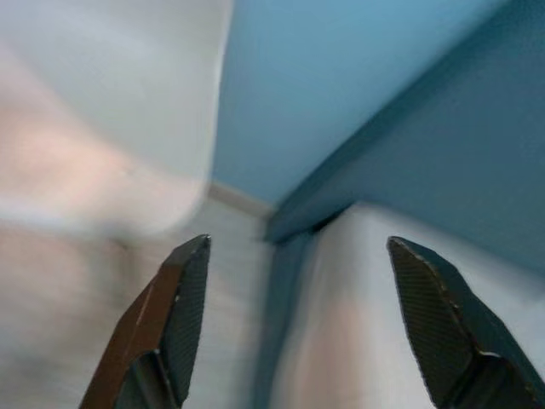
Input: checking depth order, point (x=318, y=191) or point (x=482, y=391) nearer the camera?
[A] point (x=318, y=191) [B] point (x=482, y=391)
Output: [B]
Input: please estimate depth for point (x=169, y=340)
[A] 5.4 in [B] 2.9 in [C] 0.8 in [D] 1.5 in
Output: [B]
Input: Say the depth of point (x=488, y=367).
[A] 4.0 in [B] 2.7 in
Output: [B]
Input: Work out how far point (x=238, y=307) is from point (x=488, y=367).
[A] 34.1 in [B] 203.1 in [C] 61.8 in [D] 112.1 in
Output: [A]
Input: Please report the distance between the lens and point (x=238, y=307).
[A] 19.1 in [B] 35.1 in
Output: [B]
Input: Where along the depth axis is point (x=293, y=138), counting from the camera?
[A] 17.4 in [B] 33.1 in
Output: [B]
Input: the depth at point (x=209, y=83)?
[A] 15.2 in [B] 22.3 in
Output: [B]
